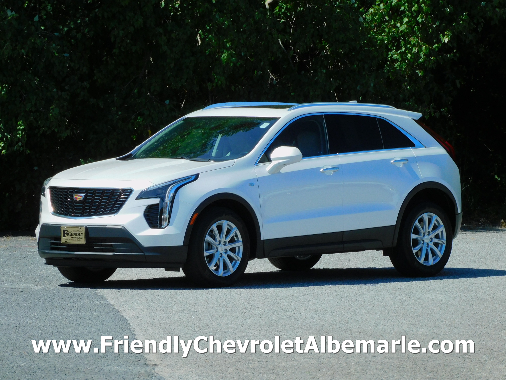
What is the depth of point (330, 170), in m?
36.083
